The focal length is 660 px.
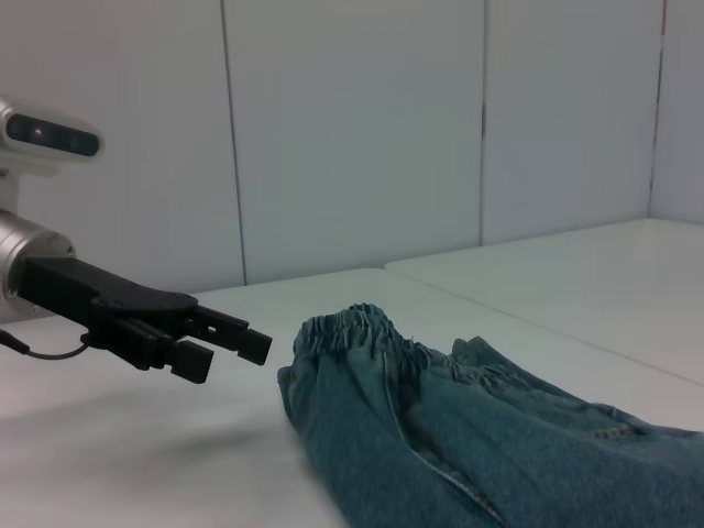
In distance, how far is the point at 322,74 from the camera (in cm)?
84.3

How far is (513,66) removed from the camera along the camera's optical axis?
3.198 feet

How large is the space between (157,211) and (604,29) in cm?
72.7

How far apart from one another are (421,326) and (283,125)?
32.4 centimetres

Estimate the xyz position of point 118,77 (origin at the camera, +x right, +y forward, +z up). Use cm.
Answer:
(-26.4, 73.9, 20.7)

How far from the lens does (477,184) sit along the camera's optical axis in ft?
3.286

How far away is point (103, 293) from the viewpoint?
41.3 cm

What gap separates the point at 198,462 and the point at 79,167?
442 mm

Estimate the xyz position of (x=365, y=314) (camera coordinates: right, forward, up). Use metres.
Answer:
(0.005, 0.476, -0.035)

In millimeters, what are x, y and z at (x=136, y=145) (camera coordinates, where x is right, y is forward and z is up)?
(-253, 765, 137)

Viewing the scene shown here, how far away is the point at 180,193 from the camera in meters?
0.800

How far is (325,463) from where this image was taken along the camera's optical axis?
1.295 feet

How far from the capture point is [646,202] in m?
1.187

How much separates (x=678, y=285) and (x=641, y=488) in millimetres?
523

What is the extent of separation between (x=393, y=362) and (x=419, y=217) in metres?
0.544

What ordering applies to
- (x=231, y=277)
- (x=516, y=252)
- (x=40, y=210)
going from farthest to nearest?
(x=516, y=252) > (x=231, y=277) > (x=40, y=210)

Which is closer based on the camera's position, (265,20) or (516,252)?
(265,20)

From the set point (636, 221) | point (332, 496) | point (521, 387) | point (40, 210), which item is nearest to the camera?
point (332, 496)

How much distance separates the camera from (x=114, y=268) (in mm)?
789

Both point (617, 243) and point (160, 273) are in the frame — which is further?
point (617, 243)

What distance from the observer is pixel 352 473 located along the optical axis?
0.373 metres

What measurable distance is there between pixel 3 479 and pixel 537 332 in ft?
1.537

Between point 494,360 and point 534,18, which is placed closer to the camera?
point 494,360
